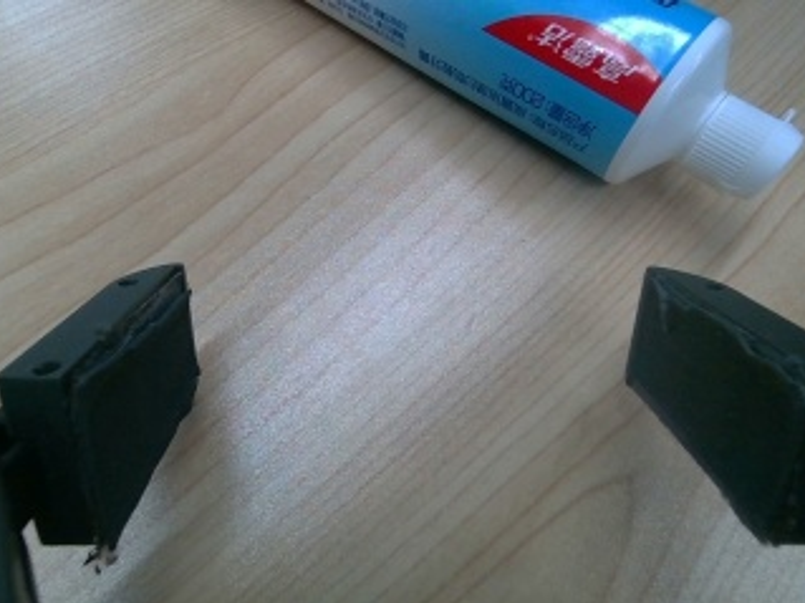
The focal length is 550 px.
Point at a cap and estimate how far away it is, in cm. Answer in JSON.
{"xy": [748, 142], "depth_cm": 10.9}
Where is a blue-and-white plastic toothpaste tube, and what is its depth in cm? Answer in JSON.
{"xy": [599, 71], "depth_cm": 10.9}
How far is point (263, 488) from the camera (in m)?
0.100
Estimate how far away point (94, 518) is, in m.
0.065
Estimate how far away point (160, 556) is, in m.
0.094
